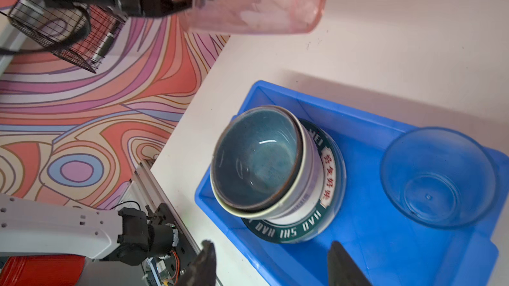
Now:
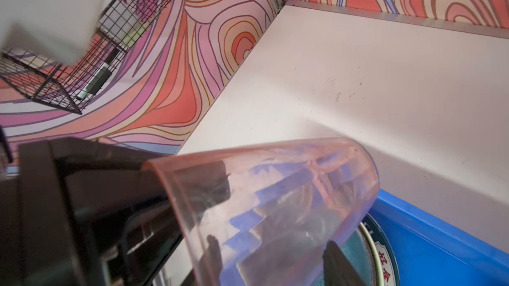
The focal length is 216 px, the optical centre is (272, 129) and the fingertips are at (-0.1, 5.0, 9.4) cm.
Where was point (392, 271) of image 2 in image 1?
[334, 166]
